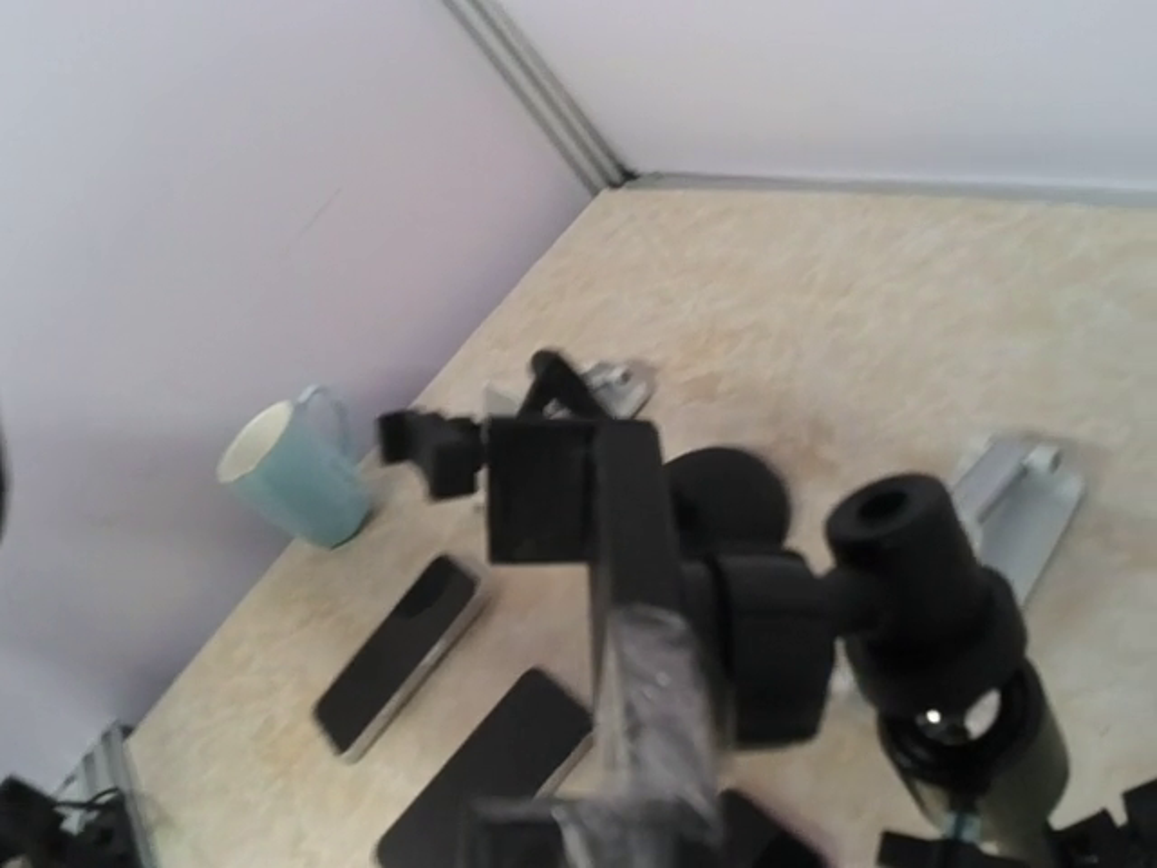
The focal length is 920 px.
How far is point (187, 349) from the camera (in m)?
0.780
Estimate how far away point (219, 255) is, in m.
0.777
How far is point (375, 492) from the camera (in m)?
0.784
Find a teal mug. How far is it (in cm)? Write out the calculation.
Position in the image: (297, 472)
Edge pixels: (254, 419), (368, 517)
Size in pixels = √((368 - 254)² + (517 - 419)²) = 150 px
Real size ≈ 12.5 cm
Depth = focal length · real size / size in pixels = 920 · 12.5 / 150 = 76.7 cm
